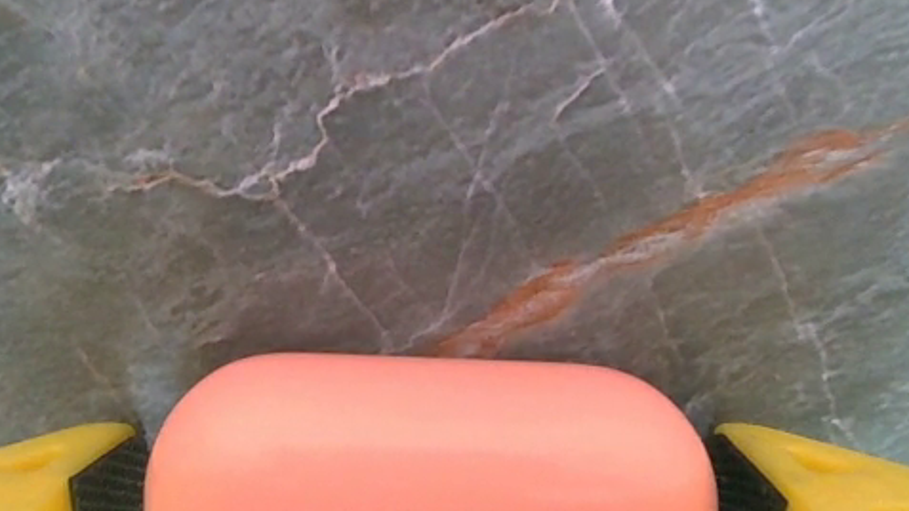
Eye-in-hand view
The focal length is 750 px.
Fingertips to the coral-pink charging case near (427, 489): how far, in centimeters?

Approx. 2.2 cm.

